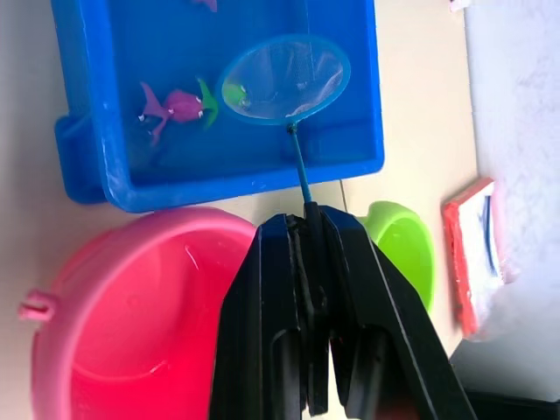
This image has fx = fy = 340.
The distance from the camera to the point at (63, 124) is 0.170m.
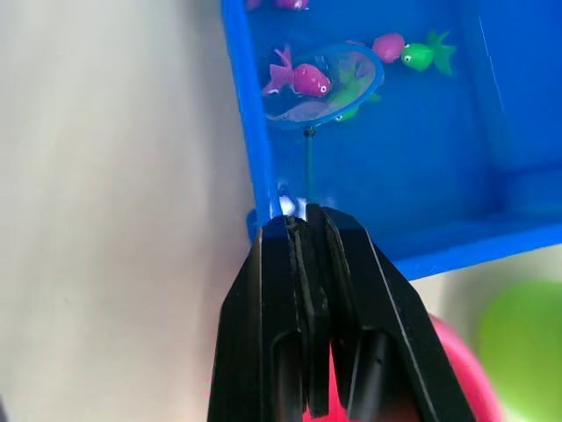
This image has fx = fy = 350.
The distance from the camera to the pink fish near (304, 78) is 0.202m.
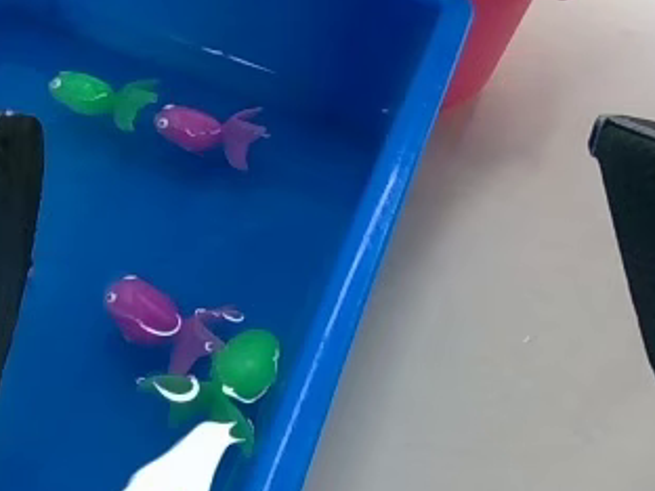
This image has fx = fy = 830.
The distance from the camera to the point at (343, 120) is 0.321m.
